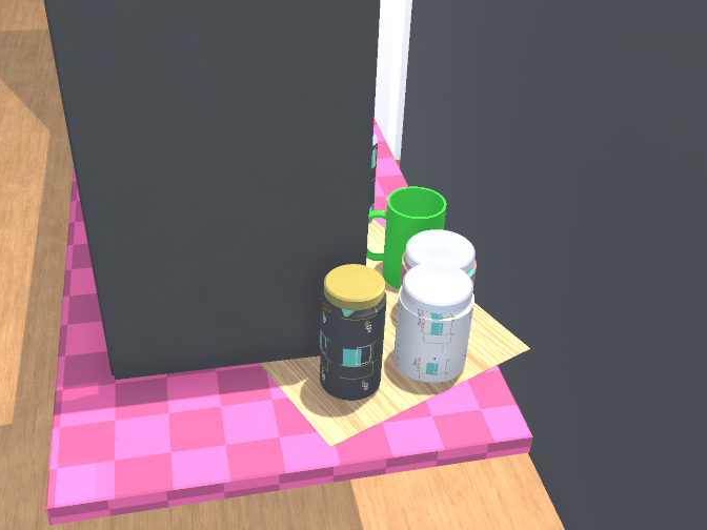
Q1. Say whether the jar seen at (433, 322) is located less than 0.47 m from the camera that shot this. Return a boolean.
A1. False

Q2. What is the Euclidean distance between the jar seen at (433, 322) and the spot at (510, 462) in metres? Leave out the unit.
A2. 1.068

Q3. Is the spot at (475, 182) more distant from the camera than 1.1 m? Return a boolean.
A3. True

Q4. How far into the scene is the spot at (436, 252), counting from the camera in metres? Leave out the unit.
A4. 1.024

